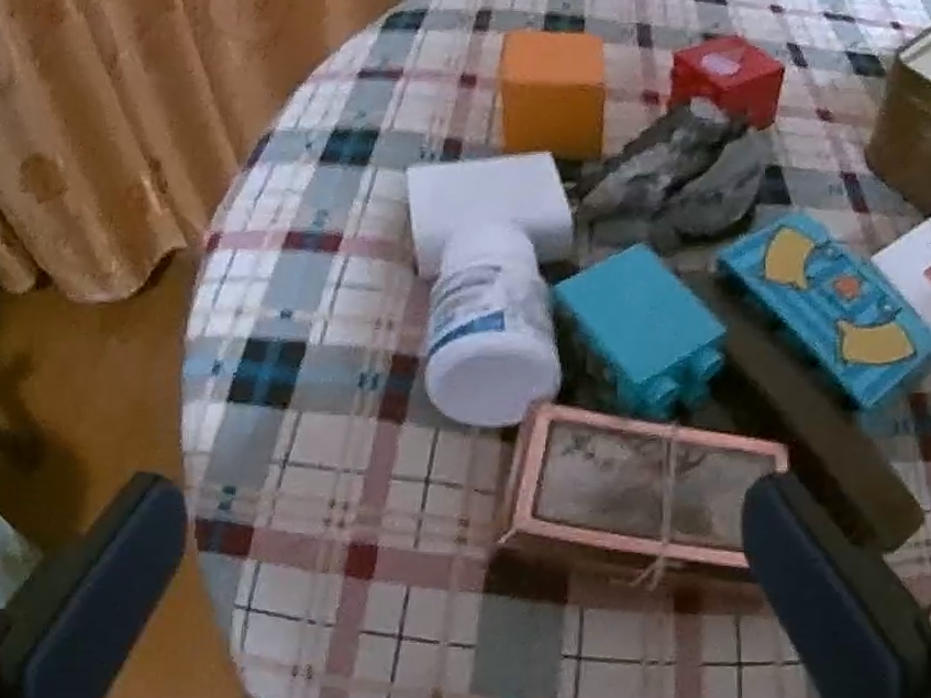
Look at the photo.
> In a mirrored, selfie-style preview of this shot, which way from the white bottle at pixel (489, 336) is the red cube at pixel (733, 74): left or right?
left
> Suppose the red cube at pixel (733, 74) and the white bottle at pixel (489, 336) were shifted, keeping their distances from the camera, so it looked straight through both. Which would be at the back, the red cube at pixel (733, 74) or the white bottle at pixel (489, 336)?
the red cube
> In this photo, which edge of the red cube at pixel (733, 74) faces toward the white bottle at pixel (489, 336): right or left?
left
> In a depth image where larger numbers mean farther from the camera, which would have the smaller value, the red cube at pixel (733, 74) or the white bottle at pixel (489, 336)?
the white bottle
